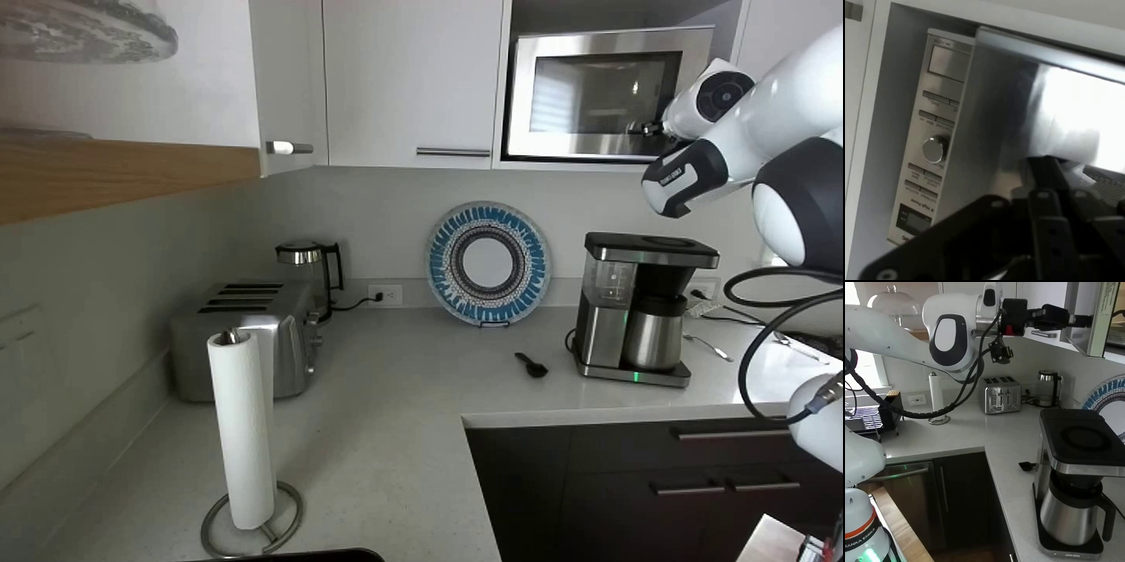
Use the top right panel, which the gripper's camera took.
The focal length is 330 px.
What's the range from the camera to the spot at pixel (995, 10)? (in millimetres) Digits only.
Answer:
285
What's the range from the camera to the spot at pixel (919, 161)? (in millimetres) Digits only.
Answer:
363
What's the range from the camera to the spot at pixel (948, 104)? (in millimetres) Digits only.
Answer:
339
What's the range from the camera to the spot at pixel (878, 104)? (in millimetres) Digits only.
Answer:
359
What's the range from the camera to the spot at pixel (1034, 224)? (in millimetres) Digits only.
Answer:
101
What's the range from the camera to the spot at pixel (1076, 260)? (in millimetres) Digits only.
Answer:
85
